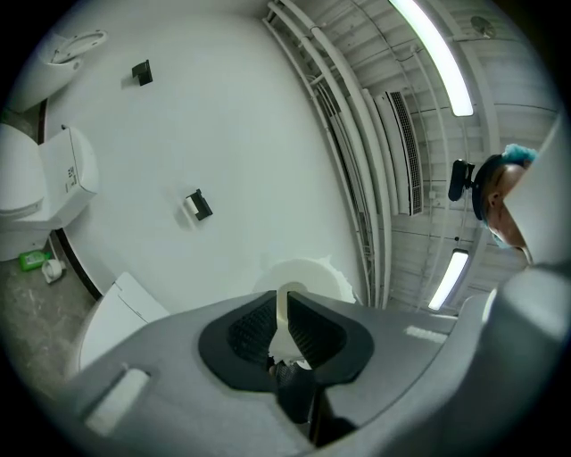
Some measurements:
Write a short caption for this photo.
Fisheye gripper view of a restroom wall
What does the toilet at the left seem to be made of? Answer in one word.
Porcelain
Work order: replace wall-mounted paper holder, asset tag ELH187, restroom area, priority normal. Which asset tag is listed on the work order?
ELH187
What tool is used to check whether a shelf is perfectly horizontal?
A spirit level
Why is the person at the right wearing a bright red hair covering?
The hair covering is light blue, not red.
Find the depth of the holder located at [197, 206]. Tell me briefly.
That's 31.5 inches.
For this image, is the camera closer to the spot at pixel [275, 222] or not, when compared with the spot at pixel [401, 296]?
Yes.
